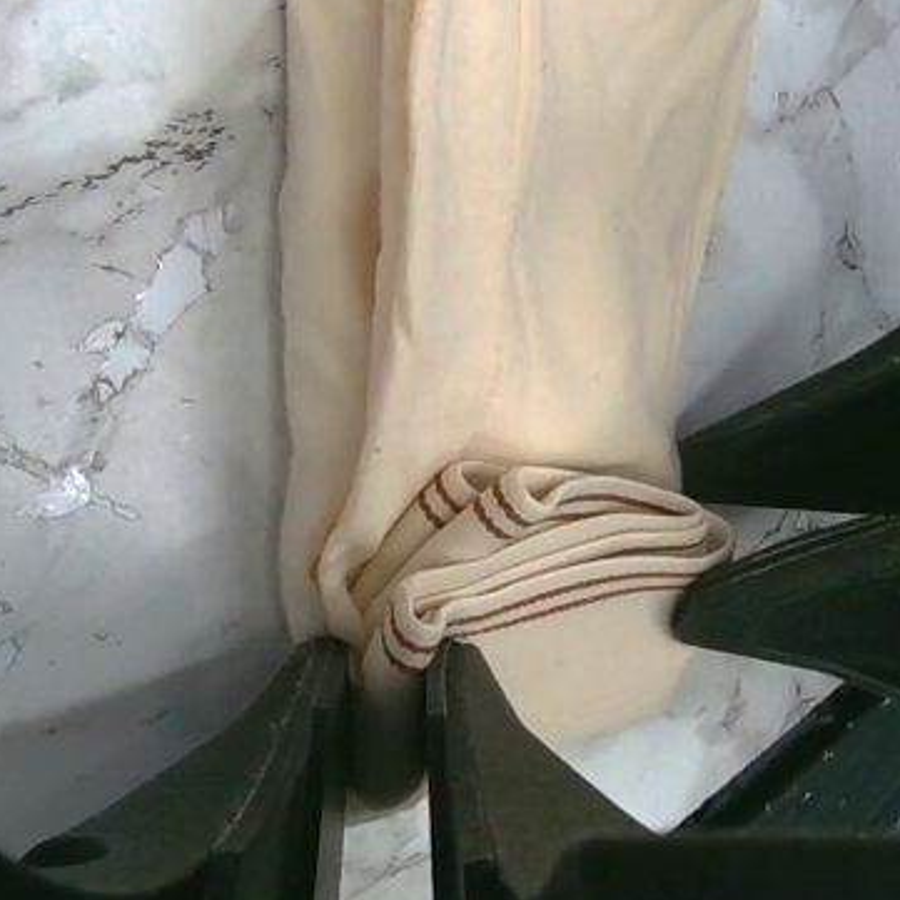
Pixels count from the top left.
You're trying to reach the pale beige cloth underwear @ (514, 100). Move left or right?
right
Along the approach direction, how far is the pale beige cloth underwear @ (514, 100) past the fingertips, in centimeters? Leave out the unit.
5.0
